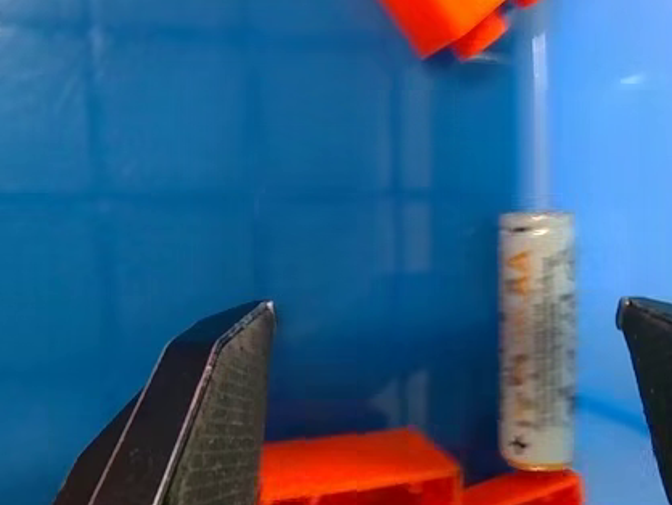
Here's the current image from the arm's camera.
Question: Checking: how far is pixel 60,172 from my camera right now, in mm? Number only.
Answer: 103

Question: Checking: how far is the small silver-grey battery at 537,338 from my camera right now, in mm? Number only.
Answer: 116

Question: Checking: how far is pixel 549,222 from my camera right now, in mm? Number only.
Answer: 116

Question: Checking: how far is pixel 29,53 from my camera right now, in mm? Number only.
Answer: 101

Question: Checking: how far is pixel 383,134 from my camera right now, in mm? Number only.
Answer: 119

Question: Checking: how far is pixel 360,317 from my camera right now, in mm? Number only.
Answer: 121

